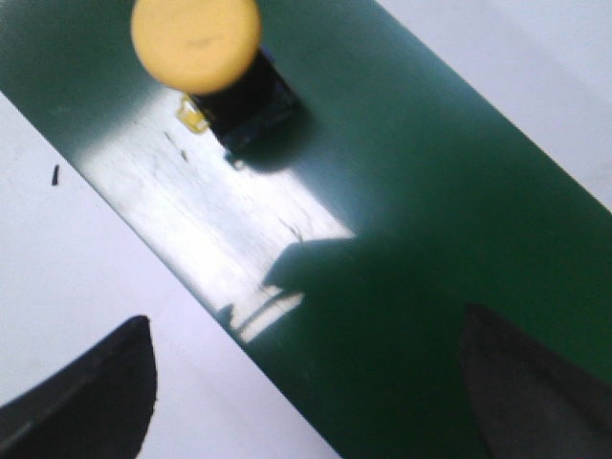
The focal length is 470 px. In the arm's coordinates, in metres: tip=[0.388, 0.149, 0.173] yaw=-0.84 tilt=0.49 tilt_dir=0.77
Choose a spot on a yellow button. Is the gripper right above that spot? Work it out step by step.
Yellow button: at (196, 45)
Going straight down, the gripper lands at: (318, 319)
Error right in the picture: about -0.024 m
Error up in the picture: about 0.069 m
Picture right, in the arm's axes = (cos(yaw), sin(yaw)) = (cos(-0.84), sin(-0.84)) = (0.667, -0.745)
Picture up, in the arm's axes = (-sin(yaw), cos(yaw)) = (0.745, 0.667)
Move = error right * picture right + error up * picture up = -0.024 * (0.667, -0.745) + 0.069 * (0.745, 0.667) = (0.035, 0.064) m
Target = tip + move = (0.388, 0.149) + (0.035, 0.064) = (0.423, 0.213) m
Distance to move = sqrt(0.035^2 + 0.064^2) = 0.073 m
Lined up (within 0.02 m)? 0.073 >= 0.02, so no
